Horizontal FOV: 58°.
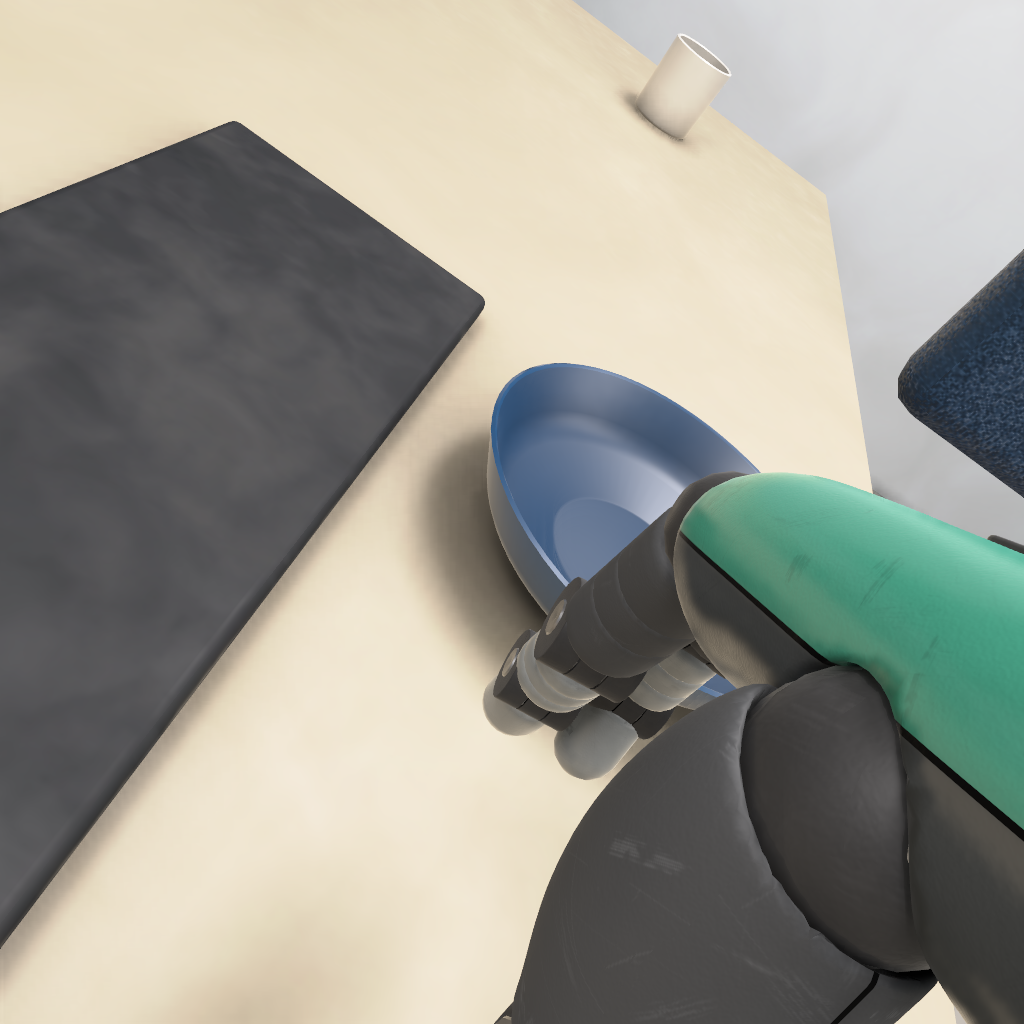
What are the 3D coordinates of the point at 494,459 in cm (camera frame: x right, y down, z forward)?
(-0.8, -2.4, 41.2)

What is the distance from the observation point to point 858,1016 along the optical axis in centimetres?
9.0

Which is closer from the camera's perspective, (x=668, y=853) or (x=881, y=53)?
(x=668, y=853)

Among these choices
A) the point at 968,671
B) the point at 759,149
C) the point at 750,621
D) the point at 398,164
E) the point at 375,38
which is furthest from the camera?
the point at 759,149

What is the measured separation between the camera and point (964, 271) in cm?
239.9

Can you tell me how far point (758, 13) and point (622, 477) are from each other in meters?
2.086

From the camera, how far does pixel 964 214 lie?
2324 mm

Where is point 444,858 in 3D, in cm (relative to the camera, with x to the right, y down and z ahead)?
(-2.4, 12.3, 32.6)

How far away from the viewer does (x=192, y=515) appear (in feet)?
1.121

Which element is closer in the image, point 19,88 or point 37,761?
point 37,761

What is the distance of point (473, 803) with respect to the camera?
34.7 centimetres

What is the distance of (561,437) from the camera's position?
1.708 feet

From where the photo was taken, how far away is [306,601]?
0.368 metres

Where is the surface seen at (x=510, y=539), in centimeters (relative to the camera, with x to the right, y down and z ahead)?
(-0.1, 1.2, 40.8)

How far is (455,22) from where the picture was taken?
39.51 inches

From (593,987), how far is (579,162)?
0.912 m

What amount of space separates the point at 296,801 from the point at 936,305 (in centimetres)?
255.4

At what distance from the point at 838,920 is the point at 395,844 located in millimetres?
254

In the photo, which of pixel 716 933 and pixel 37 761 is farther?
pixel 37 761

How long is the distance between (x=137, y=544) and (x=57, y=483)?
0.035m

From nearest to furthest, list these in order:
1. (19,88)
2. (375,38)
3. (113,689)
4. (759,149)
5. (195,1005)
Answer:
1. (195,1005)
2. (113,689)
3. (19,88)
4. (375,38)
5. (759,149)

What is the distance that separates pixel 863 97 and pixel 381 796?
238.0 cm

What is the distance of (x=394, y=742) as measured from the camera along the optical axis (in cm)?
34.6
